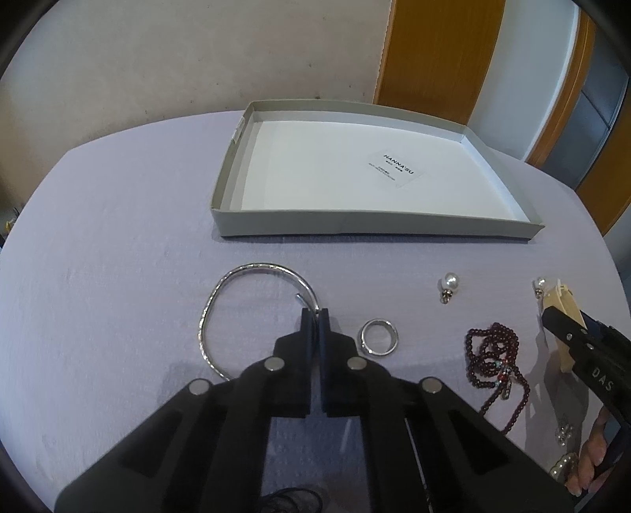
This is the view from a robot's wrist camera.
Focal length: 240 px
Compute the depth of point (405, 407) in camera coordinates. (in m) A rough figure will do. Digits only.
0.06

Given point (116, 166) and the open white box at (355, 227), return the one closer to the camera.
open white box at (355, 227)

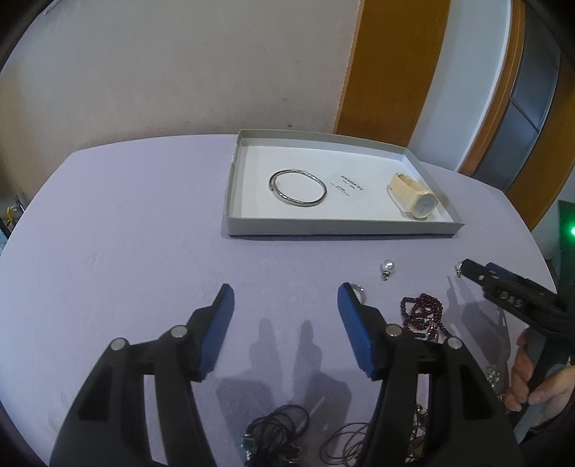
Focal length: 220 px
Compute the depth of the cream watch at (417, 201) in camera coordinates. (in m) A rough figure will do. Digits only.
0.24

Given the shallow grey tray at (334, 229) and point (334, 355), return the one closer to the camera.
point (334, 355)

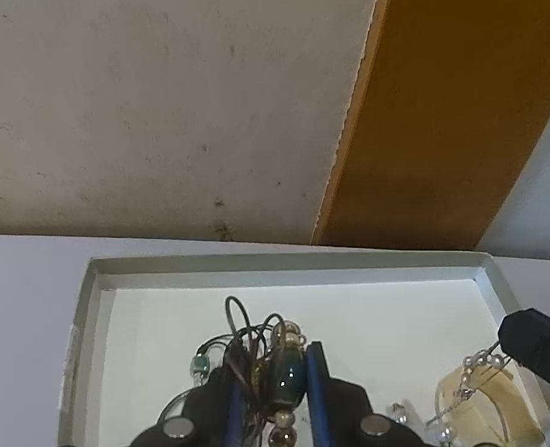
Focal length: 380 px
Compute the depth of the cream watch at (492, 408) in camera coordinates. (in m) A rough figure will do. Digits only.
0.19

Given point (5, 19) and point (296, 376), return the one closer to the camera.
point (296, 376)

